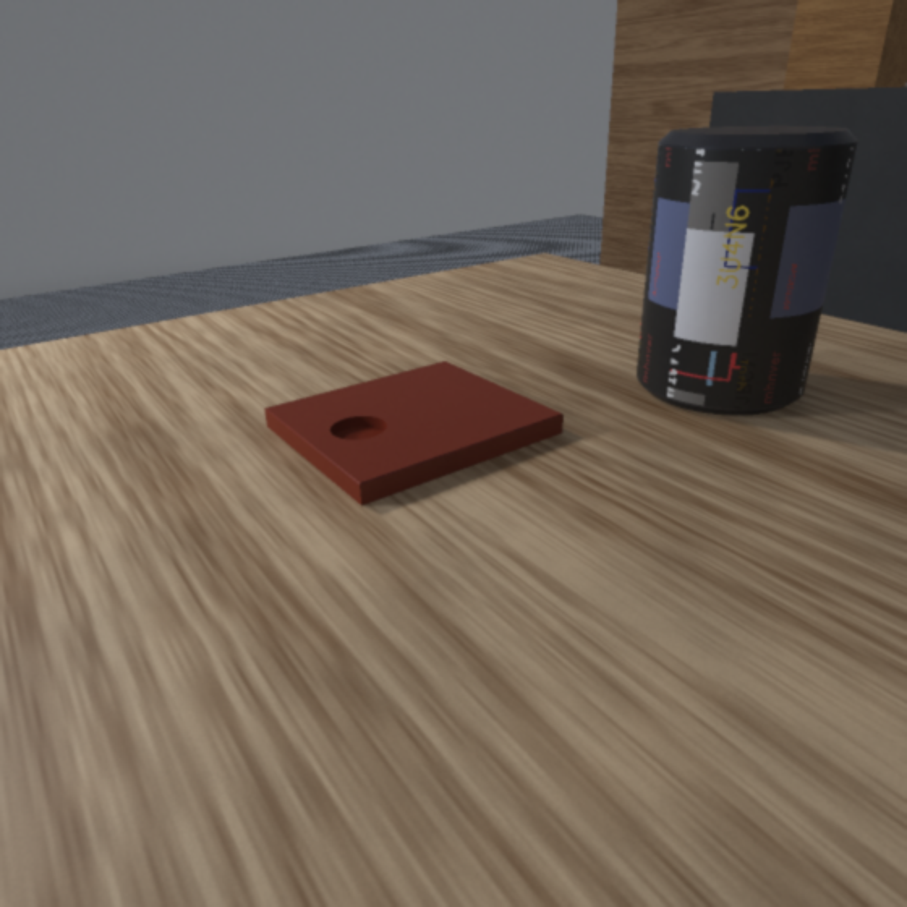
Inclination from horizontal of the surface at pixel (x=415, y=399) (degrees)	0
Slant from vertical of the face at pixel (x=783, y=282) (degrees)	0
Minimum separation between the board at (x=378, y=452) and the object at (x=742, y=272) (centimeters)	5.4
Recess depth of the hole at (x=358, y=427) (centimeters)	0.5
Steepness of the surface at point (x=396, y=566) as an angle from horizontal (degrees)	0
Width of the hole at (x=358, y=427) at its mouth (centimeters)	2.3
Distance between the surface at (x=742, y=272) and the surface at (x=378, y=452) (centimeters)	15.6
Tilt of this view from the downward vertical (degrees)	63
